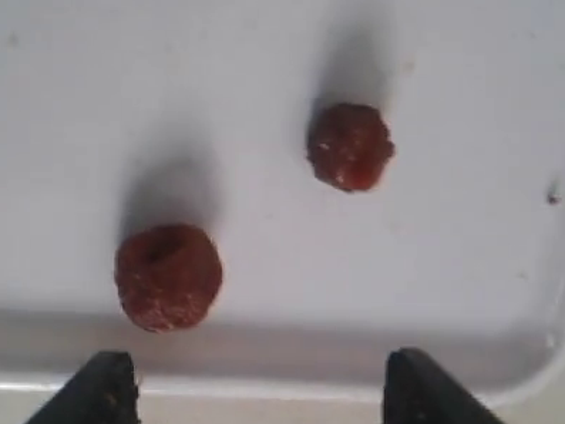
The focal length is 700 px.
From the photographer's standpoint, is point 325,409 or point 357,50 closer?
point 357,50

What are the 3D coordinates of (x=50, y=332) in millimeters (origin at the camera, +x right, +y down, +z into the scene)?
(-66, 34, 198)

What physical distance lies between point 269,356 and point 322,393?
21mm

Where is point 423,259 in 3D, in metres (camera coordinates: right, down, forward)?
(0.045, 0.015, 0.227)

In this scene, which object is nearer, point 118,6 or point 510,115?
point 118,6

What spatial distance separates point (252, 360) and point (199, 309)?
4.2 centimetres

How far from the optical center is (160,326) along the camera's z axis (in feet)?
0.601

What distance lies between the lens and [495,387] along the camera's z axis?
0.254 metres

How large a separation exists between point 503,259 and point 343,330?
5.8cm

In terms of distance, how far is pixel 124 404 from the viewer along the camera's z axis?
107 millimetres

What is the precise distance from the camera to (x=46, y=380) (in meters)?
0.194

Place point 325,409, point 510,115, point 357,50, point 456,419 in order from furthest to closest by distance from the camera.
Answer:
point 325,409
point 510,115
point 357,50
point 456,419

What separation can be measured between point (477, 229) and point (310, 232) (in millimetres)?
57

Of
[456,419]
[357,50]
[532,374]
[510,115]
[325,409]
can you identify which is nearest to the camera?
[456,419]

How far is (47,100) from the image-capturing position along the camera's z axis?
0.178m

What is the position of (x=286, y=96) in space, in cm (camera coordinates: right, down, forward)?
(0.1, -3.2, 19.5)

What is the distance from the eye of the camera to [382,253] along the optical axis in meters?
0.222

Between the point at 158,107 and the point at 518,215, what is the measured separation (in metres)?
0.122

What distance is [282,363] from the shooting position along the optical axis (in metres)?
0.222

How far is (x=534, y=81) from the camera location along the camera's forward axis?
0.217 meters

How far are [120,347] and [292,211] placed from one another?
0.064 m

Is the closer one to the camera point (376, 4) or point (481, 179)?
point (376, 4)

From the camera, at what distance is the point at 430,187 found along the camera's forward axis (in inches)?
8.59
